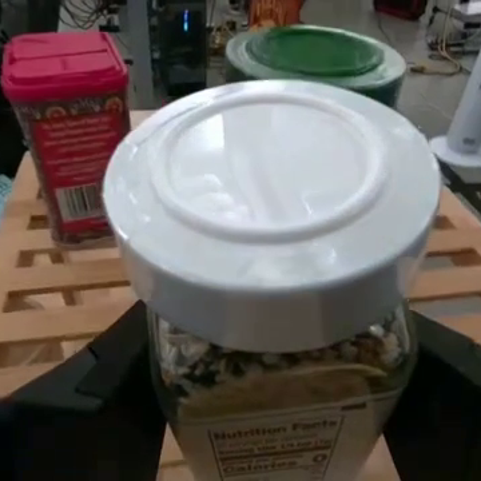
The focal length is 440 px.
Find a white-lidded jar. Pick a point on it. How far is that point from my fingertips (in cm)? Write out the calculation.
Where the fingertips would meet: at (267, 314), depth ~ 10.9 cm
White-lidded jar: at (271, 181), depth ~ 6.2 cm
Forward = object depth - fingertip depth = 6.2 - 10.9 = -4.7 cm
Right of the fingertips ~ -0.4 cm
Down from the fingertips ~ -2.7 cm
Straight-line distance = sqrt(forward**2 + right**2 + down**2) = sqrt((-4.7)**2 + (-0.4)**2 + (-2.7)**2) = 5.4 cm
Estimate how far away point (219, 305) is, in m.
0.055
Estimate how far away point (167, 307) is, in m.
0.061
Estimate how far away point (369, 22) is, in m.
3.716
